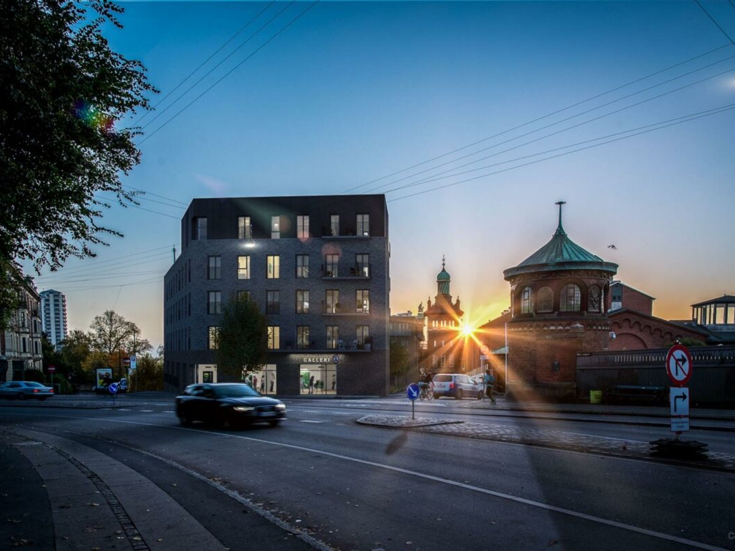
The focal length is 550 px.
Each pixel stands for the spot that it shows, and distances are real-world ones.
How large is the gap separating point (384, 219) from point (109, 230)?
3898 centimetres

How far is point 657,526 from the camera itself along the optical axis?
21.2 feet

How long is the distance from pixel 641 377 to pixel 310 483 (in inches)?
878

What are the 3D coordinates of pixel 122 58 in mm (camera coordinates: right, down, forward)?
(-5312, -4694, 12039)

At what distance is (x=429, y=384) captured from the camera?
37121mm

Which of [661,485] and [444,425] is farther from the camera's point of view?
[444,425]

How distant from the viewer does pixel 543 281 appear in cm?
3216

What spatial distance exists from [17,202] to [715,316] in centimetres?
6642

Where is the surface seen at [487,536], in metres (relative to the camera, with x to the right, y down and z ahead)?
(1.35, 2.93, 6.21)

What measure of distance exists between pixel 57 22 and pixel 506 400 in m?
29.3

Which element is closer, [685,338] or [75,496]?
[75,496]

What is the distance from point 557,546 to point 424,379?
31.6m

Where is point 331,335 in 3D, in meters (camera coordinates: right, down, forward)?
(-3.24, 5.37, 49.69)

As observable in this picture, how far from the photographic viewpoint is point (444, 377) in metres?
37.2

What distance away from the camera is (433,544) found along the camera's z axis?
599 centimetres

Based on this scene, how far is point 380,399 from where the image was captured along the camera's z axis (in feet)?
135

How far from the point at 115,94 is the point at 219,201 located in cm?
4111

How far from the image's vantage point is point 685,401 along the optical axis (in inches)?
400

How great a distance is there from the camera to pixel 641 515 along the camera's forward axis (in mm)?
6904

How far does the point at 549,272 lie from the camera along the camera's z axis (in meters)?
31.8

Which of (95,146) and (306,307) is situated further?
(306,307)

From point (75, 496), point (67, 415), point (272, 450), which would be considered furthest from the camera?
point (67, 415)

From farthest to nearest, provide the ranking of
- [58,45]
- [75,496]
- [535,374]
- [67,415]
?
[535,374] > [67,415] > [58,45] > [75,496]
